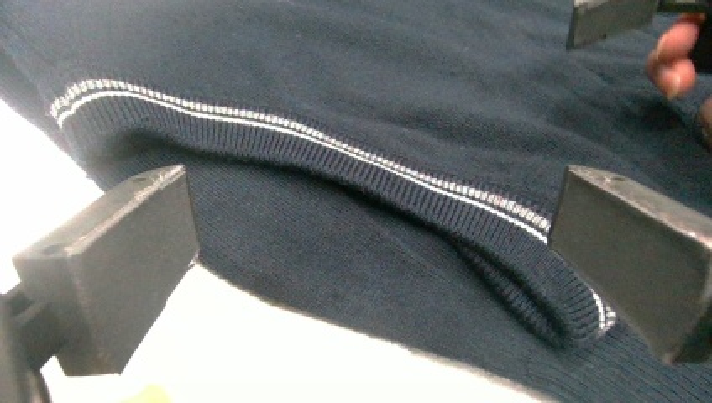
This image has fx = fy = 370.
1. Which one is less deep in the scene, the surface at (321,173) or the surface at (393,36)?
The surface at (321,173).
2. Is it the case that the surface at (383,135) lies farther from the camera than the surface at (650,177)?
No.
3. which one closer to camera, the surface at (509,376) or the surface at (664,125)?
The surface at (509,376).
4. How long would a straight line from the surface at (664,125) to the surface at (650,177) be?
About 5.7 cm.
5. The surface at (230,170) — depth?
About 14.3 cm.
6. Can you measure the surface at (321,173) to the surface at (230,170)?
About 3.6 cm.
